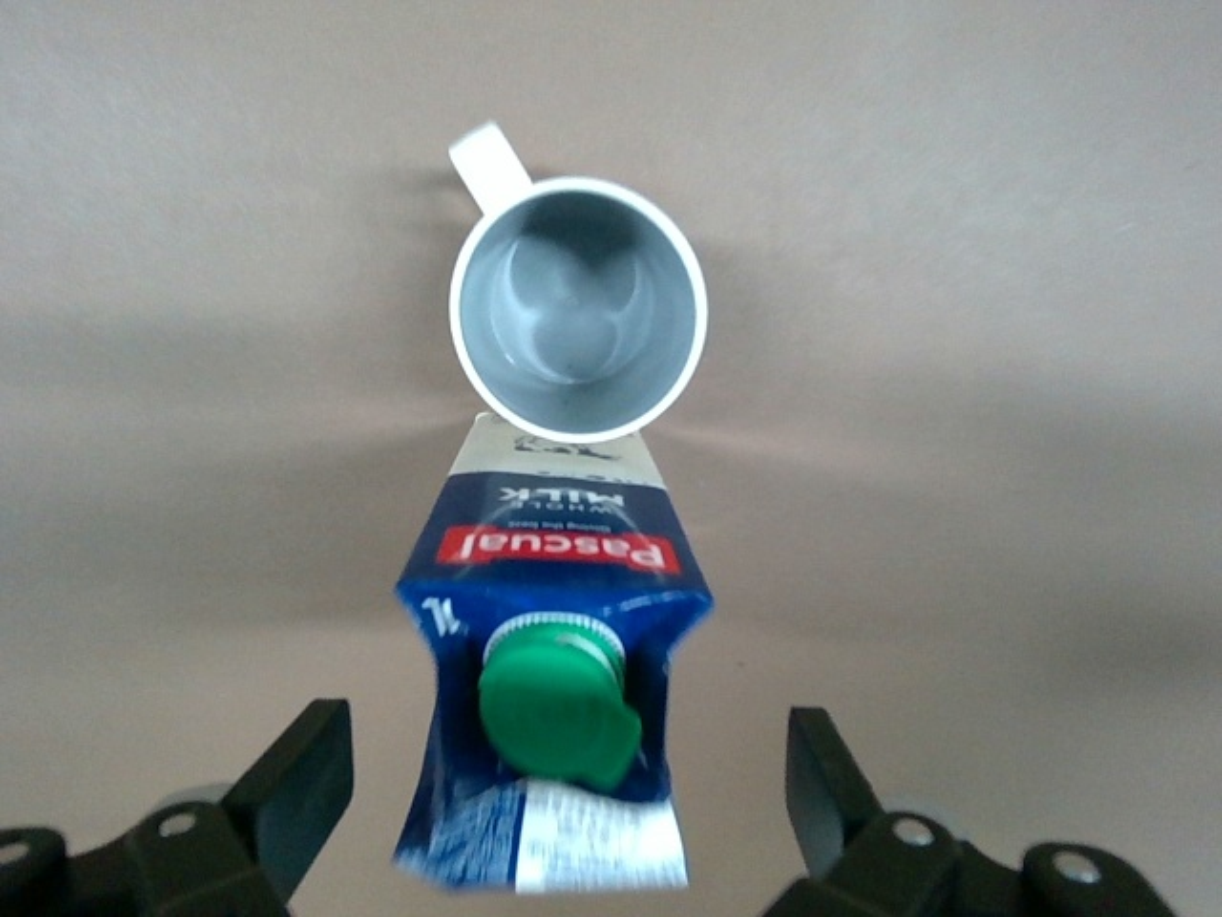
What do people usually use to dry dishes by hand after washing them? A dish towel
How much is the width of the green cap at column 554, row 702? 1.4 inches
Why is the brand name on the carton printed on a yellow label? The brand name is actually on a red label, not a yellow one.
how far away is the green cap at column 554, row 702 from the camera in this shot 6.1 inches
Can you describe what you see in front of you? I see a white mug, empty as far as I can tell, next to a blue Pascual whole milk carton with a green cap. They're on a plain brownish surface, and the two black fingers of my gripper are at the bottom corners of the view.
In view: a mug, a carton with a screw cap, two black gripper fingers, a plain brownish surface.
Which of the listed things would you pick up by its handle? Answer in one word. Mug
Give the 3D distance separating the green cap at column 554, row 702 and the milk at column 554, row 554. 1.4 inches
